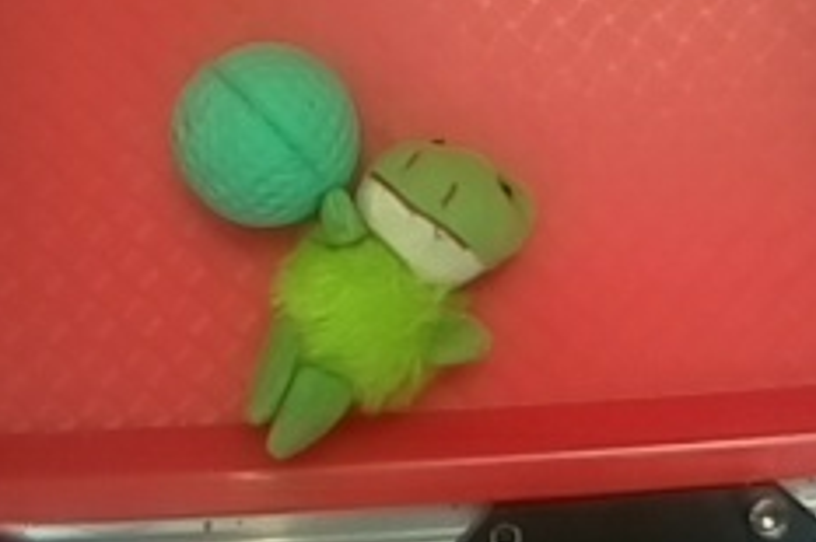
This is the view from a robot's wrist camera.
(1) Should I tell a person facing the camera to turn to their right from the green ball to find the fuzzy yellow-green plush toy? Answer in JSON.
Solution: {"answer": "no"}
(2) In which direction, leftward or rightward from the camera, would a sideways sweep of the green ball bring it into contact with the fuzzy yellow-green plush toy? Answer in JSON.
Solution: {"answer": "rightward"}
